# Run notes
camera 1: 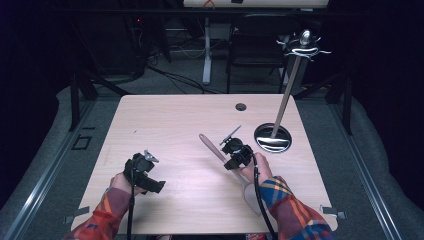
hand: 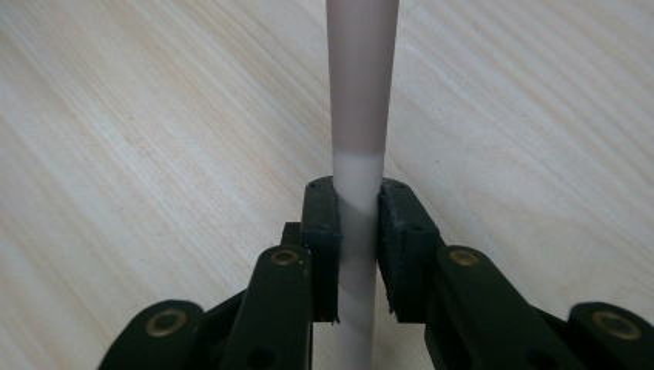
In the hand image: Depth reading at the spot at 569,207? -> 142 mm
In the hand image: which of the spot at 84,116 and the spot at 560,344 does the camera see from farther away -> the spot at 84,116
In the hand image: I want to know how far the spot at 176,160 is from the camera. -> 156 mm
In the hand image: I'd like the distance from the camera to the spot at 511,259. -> 142 mm
